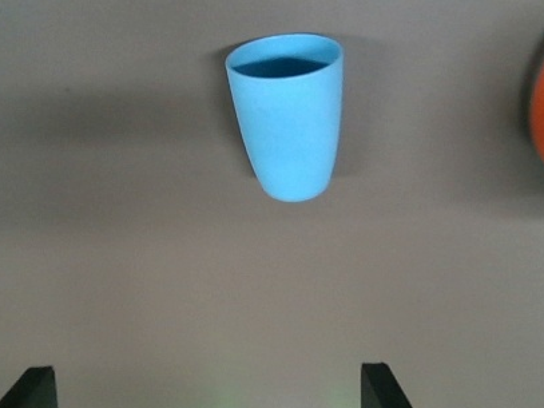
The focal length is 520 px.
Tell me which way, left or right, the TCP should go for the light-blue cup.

right

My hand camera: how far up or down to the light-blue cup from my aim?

3.6 inches up

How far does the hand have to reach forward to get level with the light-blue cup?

~6.9 inches

